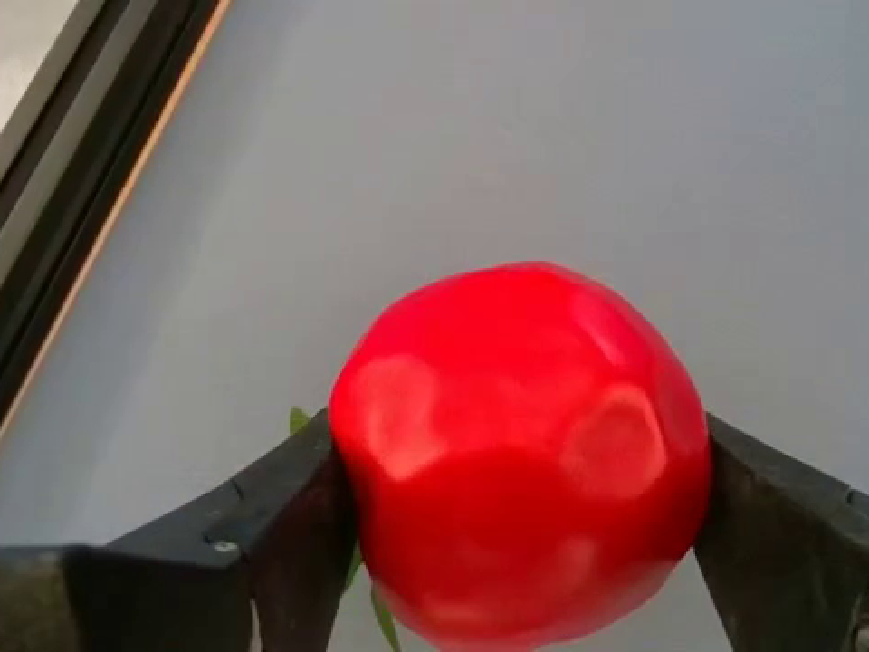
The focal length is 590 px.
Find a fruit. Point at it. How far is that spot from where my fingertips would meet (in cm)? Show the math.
Where the fingertips would meet: at (528, 434), depth ≈ 11.0 cm
Fruit: at (518, 419), depth ≈ 7.9 cm
Forward = object depth - fingertip depth = 7.9 - 11.0 = -3.1 cm
Right of the fingertips ≈ -0.4 cm
Down from the fingertips ≈ -0.7 cm
Distance = √(forward² + right² + down²) = √((-3.1)² + (-0.4)² + (-0.7)²) = 3.2 cm
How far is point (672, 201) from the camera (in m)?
0.158
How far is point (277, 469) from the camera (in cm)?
7.7
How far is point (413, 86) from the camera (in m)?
0.166
